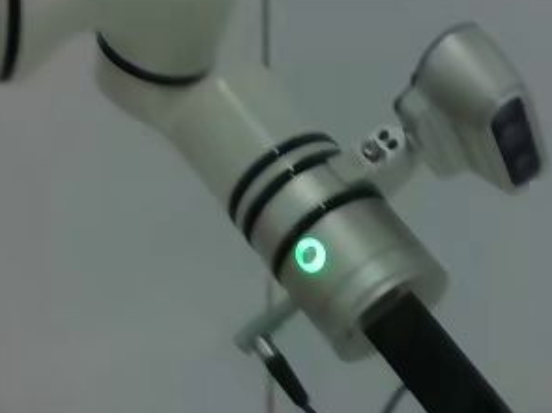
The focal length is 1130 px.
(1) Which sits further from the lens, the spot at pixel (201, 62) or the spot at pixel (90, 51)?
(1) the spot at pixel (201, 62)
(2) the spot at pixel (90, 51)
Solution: (2)
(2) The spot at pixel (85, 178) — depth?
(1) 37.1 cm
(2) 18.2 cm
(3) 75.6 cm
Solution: (3)
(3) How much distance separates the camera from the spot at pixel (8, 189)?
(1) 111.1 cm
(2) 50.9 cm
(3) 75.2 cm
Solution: (3)
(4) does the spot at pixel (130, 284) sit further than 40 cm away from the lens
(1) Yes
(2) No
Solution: (1)
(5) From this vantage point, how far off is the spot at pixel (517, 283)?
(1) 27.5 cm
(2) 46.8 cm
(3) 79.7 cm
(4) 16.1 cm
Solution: (3)
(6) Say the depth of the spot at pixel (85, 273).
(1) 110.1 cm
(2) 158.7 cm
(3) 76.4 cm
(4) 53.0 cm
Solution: (3)
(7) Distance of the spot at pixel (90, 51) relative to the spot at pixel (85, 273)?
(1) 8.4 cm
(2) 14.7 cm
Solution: (2)
